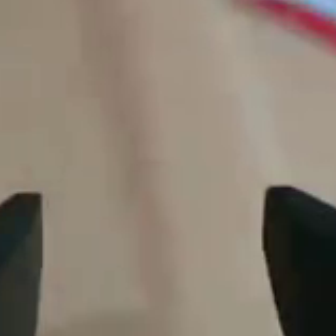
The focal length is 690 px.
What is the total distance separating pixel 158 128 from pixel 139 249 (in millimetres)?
35

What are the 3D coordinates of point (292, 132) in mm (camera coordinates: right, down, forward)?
(37, -11, 211)

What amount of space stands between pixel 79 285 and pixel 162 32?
0.078 meters

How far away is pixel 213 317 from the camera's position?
18.3cm

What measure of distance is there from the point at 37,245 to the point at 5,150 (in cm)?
8.7

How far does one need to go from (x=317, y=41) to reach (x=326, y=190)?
50 mm

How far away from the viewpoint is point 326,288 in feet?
0.291

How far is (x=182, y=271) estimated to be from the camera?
18.3 centimetres

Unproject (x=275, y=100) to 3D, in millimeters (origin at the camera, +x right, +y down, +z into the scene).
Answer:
(32, -21, 212)

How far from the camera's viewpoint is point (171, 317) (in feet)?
0.585

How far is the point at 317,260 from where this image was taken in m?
0.091

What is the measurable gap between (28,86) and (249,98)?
0.067m

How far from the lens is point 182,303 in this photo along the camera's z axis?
18.1cm

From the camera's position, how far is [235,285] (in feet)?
0.617

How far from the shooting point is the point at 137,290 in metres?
0.177

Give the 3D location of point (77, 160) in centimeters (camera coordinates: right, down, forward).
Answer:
(-2.4, -0.2, 18.0)

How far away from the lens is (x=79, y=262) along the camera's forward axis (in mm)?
172
